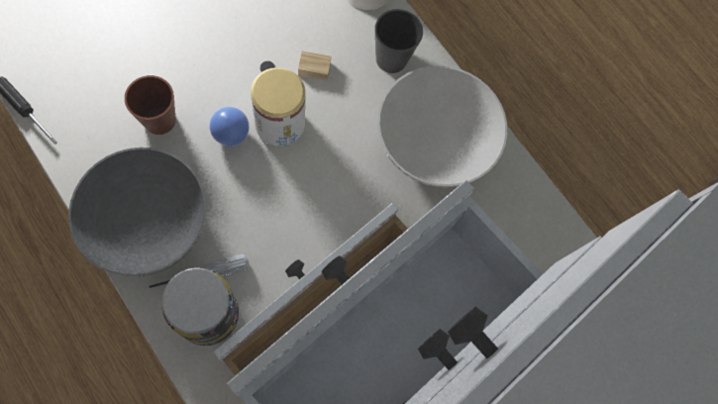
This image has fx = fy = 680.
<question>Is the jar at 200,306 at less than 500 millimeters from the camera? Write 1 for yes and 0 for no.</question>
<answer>0</answer>
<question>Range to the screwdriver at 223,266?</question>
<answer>Around 925 millimeters</answer>
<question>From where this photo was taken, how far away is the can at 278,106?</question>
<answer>Around 906 millimeters</answer>
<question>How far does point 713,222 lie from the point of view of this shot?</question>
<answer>Around 400 millimeters</answer>
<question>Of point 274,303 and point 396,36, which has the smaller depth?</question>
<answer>Point 274,303</answer>
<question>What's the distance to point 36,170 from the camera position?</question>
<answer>Around 1783 millimeters</answer>
